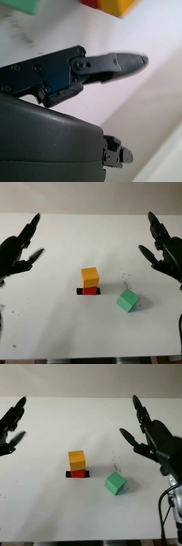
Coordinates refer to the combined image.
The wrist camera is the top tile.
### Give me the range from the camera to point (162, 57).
The depth is 72.0cm.

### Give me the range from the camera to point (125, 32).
The depth is 41.4cm.

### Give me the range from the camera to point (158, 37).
The depth is 56.6cm.

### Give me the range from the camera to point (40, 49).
The depth is 27.3cm.

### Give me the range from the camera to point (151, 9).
The depth is 43.4cm.

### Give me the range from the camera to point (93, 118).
The depth is 61.9cm.

